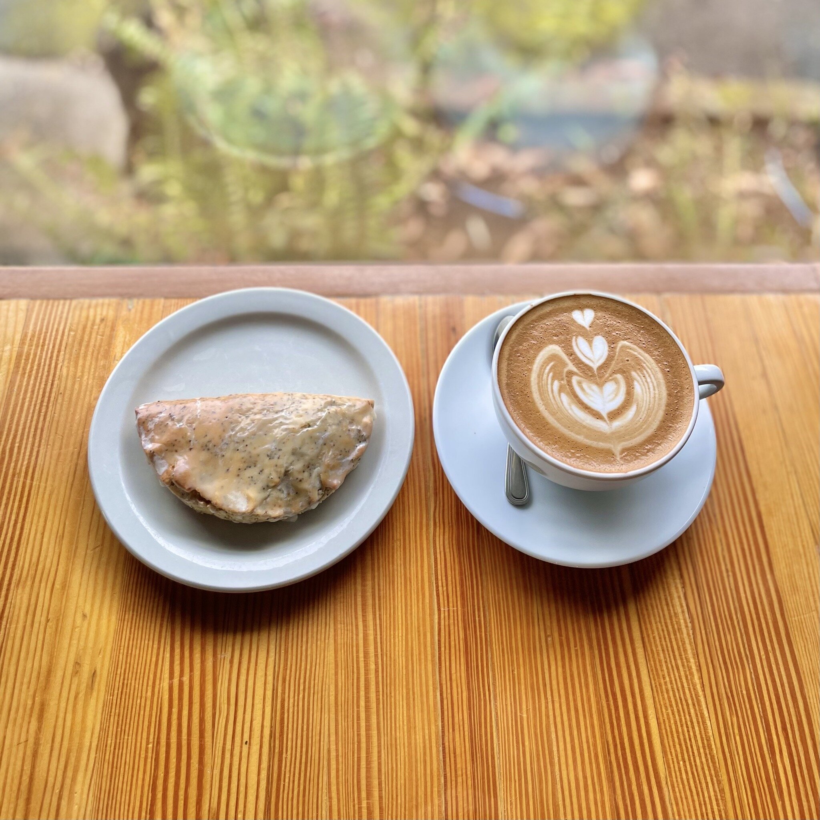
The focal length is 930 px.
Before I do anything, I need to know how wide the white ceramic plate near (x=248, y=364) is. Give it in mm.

About 180 mm, judging by the image.

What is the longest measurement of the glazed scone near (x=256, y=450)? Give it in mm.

My estimate is 118 mm.

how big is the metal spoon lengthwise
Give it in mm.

My estimate is 99 mm.

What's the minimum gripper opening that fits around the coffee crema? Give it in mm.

It's about 107 mm across.

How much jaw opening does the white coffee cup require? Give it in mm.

104 mm or so.

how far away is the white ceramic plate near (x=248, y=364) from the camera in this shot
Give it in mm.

Looks like 539 mm.

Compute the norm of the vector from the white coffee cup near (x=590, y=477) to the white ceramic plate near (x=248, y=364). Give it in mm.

That's roughly 207 mm.

